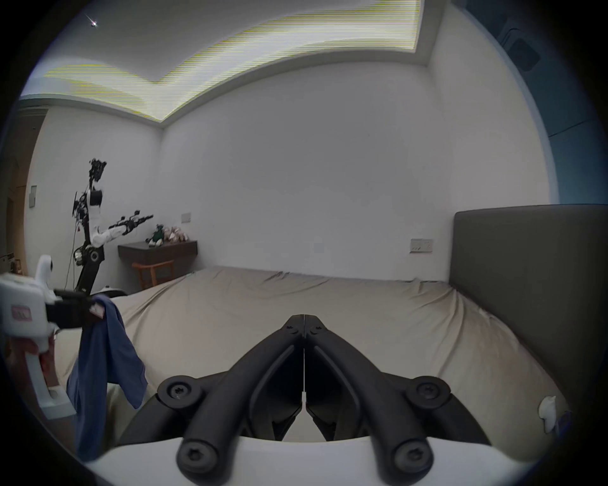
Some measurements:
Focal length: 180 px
Relative to the camera, pixel column 369, row 178 sits at a depth of 114.4 cm.
From the lens, pixel column 422, row 196 is about 101.6 cm away.
Measured in 3D, the distance from pixel column 282, row 288 to pixel column 334, row 260 is 43.7 cm.
Measured from the camera, pixel column 264, row 153 is 142.9 cm away.
A straight line from pixel column 149, row 299 to pixel column 290, row 251 would be 106.8 cm long.
The picture puts pixel column 149, row 299 at a depth of 75.9 cm.
In this image, the depth of pixel column 290, row 251 is roughly 142.9 cm.
